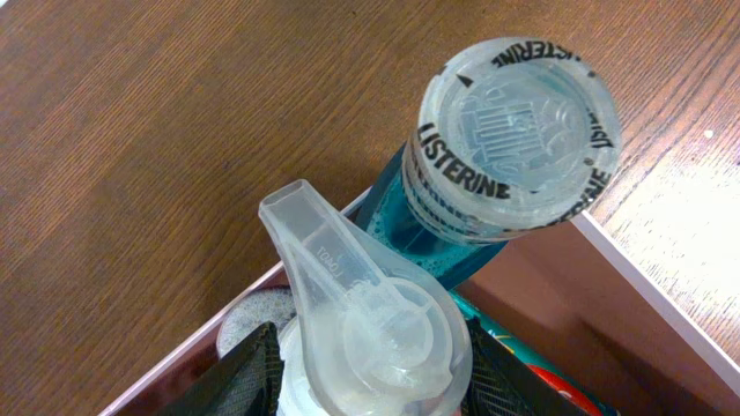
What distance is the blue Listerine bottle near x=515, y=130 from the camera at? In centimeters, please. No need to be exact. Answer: 6 centimetres
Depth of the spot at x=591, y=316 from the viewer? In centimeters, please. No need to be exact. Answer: 20 centimetres
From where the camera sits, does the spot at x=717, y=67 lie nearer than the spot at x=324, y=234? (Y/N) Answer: N
